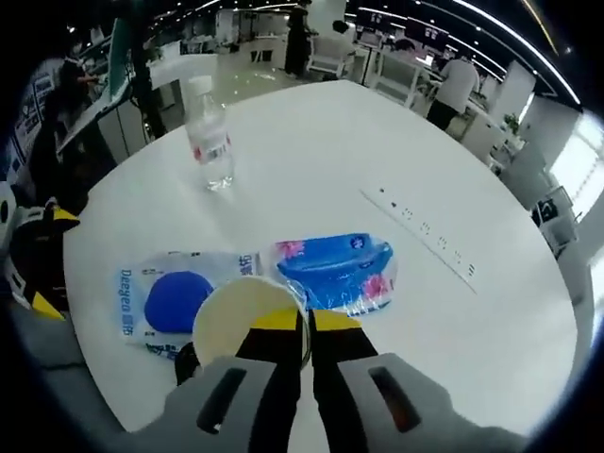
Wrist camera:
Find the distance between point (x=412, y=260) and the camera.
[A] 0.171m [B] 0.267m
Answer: [B]
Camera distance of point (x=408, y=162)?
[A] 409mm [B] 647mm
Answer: [A]
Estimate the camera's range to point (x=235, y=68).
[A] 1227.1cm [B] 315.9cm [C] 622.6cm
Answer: [B]
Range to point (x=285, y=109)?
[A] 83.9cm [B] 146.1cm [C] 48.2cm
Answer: [C]
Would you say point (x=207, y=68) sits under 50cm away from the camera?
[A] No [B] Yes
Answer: [A]
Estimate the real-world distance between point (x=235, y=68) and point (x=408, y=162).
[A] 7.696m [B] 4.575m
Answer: [B]
